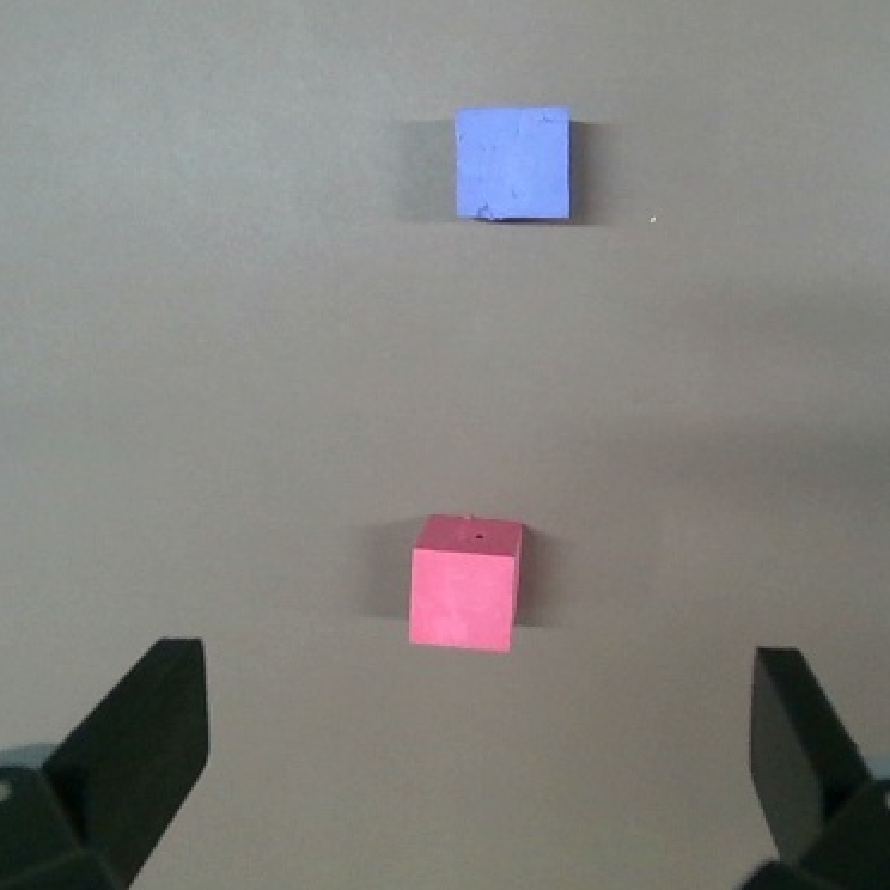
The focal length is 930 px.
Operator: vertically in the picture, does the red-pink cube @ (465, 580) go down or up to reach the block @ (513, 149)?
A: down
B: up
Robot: B: up
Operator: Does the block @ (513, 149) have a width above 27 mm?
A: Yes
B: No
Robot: A: Yes
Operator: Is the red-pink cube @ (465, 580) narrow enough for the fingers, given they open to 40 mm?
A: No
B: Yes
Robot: A: No
